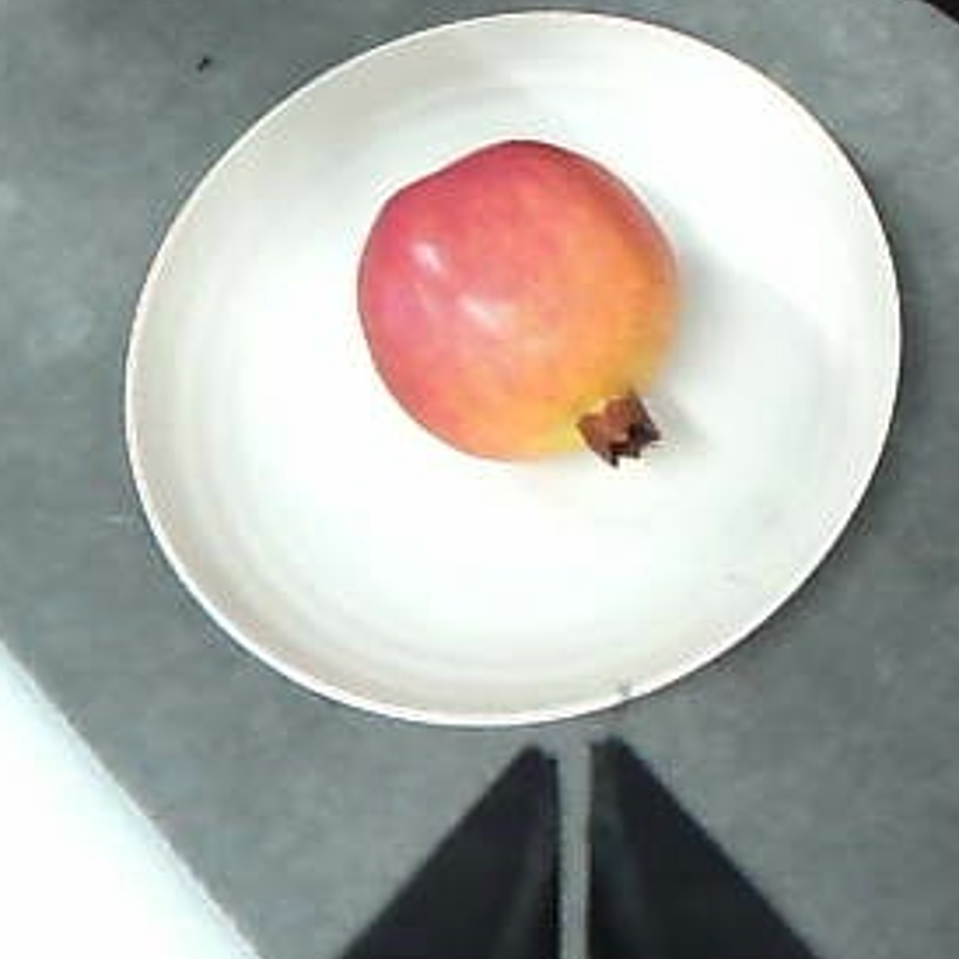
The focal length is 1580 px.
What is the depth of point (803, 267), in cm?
41.8
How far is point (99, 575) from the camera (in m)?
0.425
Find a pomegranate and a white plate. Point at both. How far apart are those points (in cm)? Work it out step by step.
Pomegranate: at (519, 274), depth ~ 36.7 cm
White plate: at (425, 582), depth ~ 40.4 cm
Gap across the image ~ 8.0 cm
Depth gap = 40.4 - 36.7 = 3.7 cm
Straight-line distance = sqrt(gap across the image**2 + depth gap**2) = sqrt(8.0**2 + 3.7**2) = 8.8 cm
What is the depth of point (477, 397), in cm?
37.1
